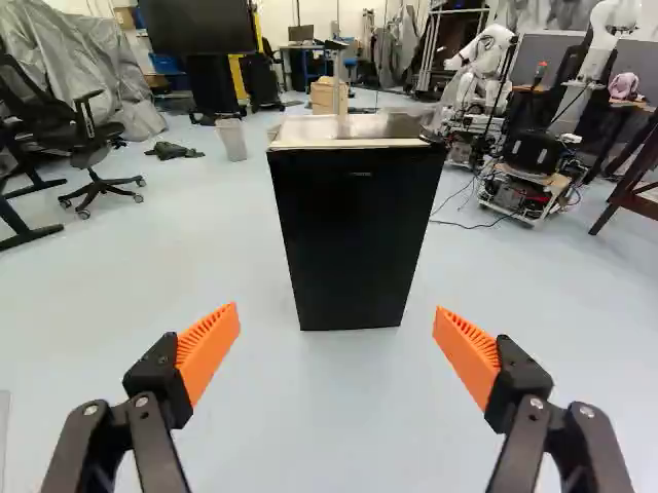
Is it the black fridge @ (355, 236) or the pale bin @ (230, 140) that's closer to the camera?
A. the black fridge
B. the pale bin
A. the black fridge
